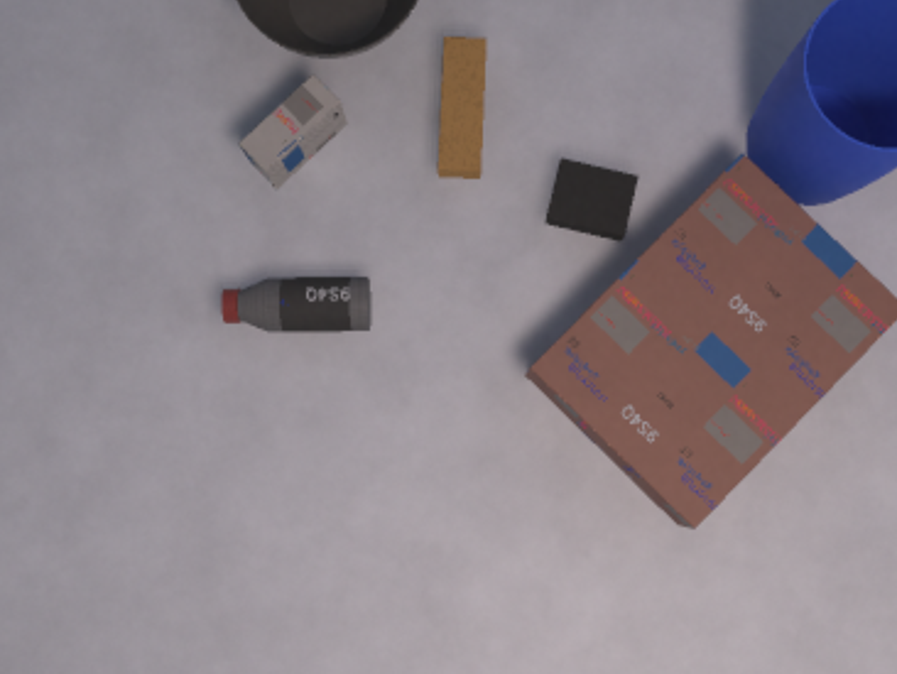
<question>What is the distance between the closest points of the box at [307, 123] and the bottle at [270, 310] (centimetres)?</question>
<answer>8.4 cm</answer>
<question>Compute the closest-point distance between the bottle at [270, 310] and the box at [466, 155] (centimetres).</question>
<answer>11.1 cm</answer>
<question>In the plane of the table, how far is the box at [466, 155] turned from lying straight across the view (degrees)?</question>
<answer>87°</answer>
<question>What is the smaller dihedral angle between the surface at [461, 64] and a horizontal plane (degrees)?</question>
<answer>0°</answer>
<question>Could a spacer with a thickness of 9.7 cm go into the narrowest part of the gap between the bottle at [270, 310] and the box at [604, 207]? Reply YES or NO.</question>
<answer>YES</answer>
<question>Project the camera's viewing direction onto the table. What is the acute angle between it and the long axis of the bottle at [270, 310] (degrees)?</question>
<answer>87°</answer>
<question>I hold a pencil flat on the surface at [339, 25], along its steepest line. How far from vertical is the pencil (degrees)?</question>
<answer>90°</answer>
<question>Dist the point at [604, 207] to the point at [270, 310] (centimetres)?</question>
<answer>30.1 cm</answer>
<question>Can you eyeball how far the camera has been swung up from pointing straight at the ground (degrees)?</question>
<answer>7°</answer>
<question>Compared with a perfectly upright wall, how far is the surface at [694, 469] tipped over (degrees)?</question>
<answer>90°</answer>
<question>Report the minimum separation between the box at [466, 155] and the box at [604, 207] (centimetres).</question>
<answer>6.5 cm</answer>
